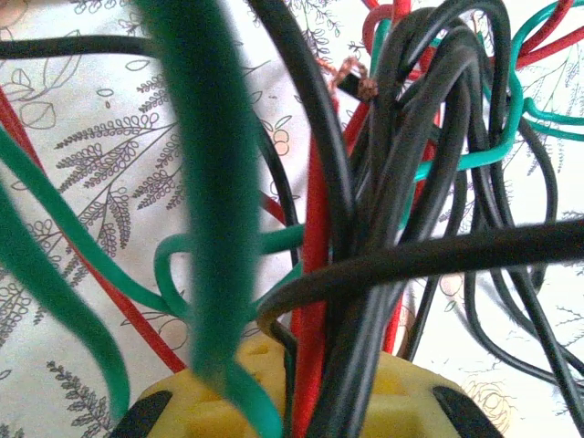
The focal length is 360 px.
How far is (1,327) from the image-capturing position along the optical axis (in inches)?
3.52

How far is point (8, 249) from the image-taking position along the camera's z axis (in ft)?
0.30

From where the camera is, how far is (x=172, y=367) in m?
0.09

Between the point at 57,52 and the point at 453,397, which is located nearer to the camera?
the point at 453,397

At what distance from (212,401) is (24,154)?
3.36 inches

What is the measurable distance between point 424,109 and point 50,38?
112 millimetres

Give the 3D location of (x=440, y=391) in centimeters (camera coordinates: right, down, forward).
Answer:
(2.6, 3.0, 6.2)

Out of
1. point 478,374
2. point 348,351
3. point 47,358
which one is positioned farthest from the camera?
point 478,374

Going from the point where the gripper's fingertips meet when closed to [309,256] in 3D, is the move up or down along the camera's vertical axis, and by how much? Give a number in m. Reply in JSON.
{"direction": "up", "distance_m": 0.029}

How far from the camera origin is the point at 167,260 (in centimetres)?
9.7

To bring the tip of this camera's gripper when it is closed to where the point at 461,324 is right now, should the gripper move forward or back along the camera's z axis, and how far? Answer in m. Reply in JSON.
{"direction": "forward", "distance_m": 0.020}

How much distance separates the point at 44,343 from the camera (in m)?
0.09

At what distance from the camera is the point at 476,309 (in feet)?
0.38

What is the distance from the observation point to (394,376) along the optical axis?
6.9 centimetres

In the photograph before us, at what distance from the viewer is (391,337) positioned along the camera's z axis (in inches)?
3.95

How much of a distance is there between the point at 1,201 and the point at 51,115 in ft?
0.09

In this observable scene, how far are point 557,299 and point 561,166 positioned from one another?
51 millimetres

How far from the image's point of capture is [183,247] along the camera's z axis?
9.9 cm

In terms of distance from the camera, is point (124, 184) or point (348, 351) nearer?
point (348, 351)

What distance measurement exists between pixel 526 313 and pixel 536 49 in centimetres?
10.2

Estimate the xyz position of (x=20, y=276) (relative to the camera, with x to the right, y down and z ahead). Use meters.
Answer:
(-0.071, 0.015, 0.091)

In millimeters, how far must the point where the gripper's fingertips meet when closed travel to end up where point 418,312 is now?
41

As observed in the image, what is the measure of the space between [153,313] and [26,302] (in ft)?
0.10

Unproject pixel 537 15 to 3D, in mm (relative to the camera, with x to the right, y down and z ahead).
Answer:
(93, -78, 135)

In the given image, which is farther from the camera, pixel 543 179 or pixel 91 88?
pixel 543 179

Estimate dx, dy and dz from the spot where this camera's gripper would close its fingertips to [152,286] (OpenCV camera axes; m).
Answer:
(-0.041, -0.016, 0.004)

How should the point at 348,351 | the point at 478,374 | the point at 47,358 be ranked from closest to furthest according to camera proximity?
the point at 348,351, the point at 47,358, the point at 478,374
